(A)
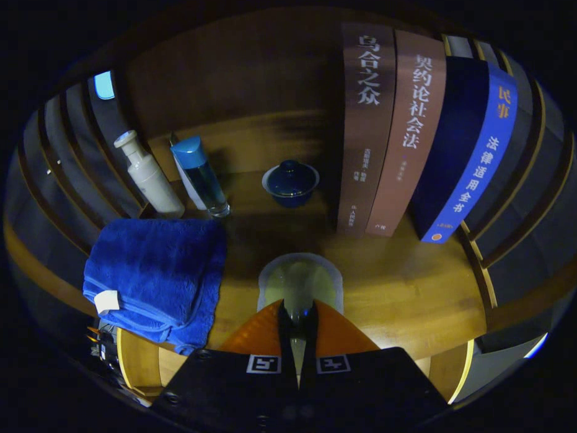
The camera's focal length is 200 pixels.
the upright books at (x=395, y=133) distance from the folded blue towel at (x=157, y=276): 10.0 inches
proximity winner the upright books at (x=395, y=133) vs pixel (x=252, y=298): the upright books at (x=395, y=133)
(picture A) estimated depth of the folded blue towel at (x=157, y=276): 6.3 inches
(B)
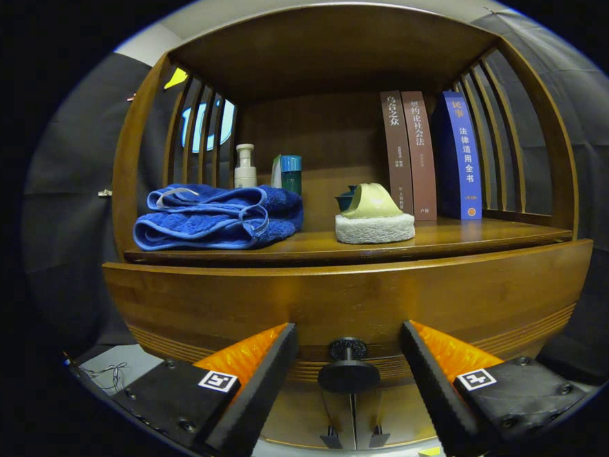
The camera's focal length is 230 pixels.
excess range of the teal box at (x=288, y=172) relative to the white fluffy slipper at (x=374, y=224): 8.3 inches
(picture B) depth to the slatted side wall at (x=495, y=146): 9.6 inches
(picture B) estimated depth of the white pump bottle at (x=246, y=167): 16.1 inches
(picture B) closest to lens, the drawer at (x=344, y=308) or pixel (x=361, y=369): pixel (x=361, y=369)
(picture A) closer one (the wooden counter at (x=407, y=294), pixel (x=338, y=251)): the wooden counter at (x=407, y=294)
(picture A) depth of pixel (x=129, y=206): 11.5 inches
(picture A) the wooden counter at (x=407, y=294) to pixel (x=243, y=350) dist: 7.4 inches
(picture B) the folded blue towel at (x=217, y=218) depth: 8.0 inches
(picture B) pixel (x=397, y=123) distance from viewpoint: 12.1 inches
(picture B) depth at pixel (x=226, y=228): 7.9 inches
